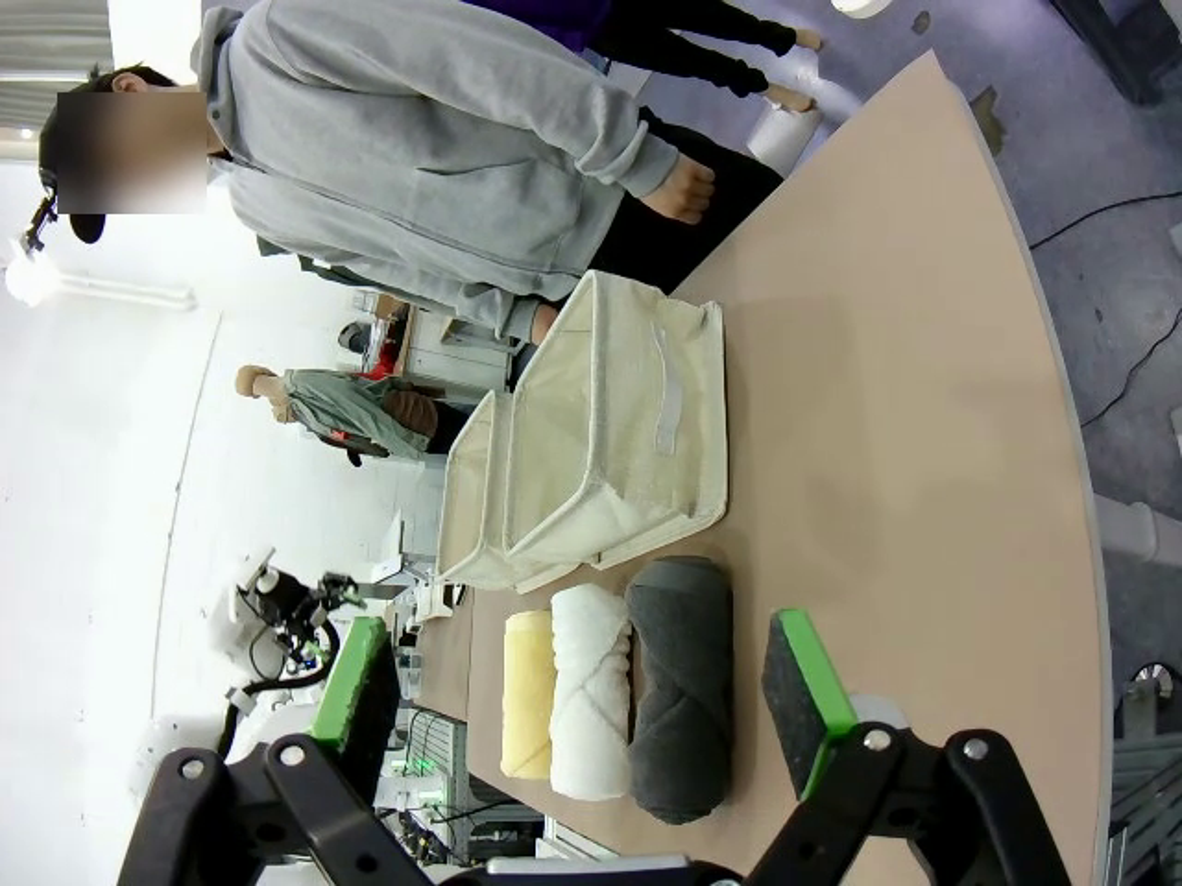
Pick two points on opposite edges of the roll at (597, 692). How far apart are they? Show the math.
True size ~ 7.3 cm
Opposite edges: (555, 692), (629, 693)
Size in the image = sqrt((629 - 555)**2 + (693 - 692)**2) = 74 px
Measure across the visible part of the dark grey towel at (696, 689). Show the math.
True size ~ 6.5 cm
Opposite edges: (647, 691), (730, 689)
Size in the image = sqrt((730 - 647)**2 + (691 - 689)**2) = 83 px
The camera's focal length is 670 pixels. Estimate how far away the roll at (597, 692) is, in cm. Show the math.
Depth = focal length * true size / size in the image = 670 * 7.3 / 74 = 66.1 cm
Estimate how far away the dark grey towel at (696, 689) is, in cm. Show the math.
Depth = focal length * true size / size in the image = 670 * 6.5 / 83 = 52.5 cm
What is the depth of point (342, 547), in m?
5.42
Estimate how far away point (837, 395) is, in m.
0.46
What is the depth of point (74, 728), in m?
3.51
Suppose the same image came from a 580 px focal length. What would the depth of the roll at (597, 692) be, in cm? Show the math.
Depth = focal length * true size / size in the image = 580 * 7.3 / 74 = 57.2 cm
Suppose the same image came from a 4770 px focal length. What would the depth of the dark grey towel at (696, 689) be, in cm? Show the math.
Depth = focal length * true size / size in the image = 4770 * 6.5 / 83 = 373.6 cm
